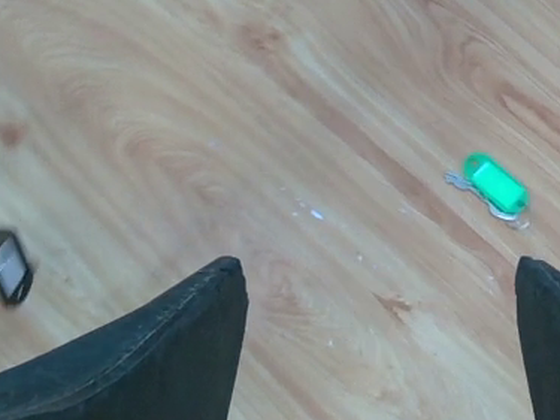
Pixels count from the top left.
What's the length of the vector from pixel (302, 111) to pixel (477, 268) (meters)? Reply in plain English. The segment joining pixel (302, 111) and pixel (477, 268) has a length of 0.151 m.
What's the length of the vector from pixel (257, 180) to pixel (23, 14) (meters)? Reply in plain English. The segment joining pixel (257, 180) and pixel (23, 14) has a length of 0.193 m.
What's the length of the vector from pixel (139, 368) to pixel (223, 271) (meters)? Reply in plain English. The segment joining pixel (139, 368) and pixel (223, 271) has a length of 0.047 m.
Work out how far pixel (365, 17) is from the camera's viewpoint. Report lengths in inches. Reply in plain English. From where the picture was taken, pixel (365, 17) is about 17.0 in away.
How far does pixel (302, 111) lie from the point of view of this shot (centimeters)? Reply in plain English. Pixel (302, 111) sits 41.9 cm from the camera.
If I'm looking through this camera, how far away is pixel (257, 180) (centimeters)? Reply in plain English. The estimated depth of pixel (257, 180) from the camera is 41.1 cm.
